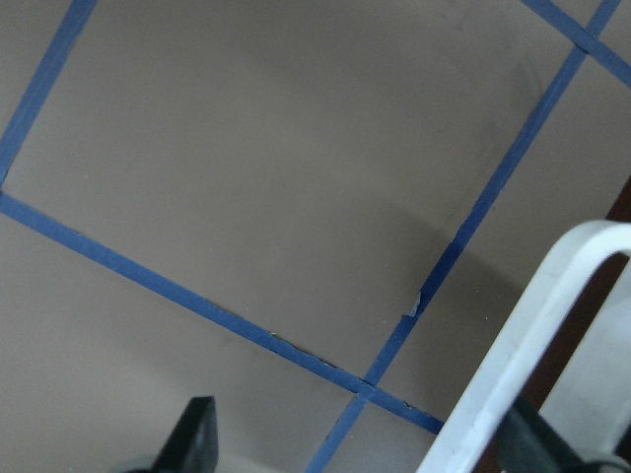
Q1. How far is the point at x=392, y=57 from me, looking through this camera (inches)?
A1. 9.8

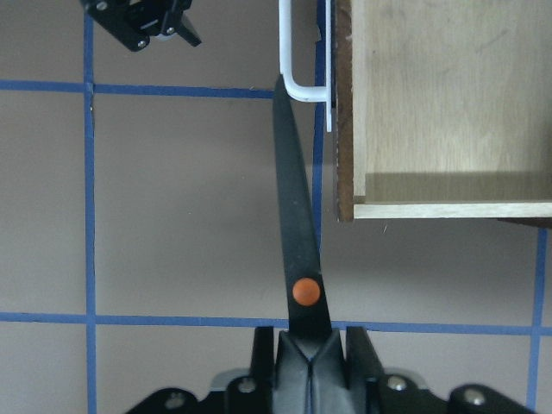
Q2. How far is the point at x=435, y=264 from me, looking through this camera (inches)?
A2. 16.7

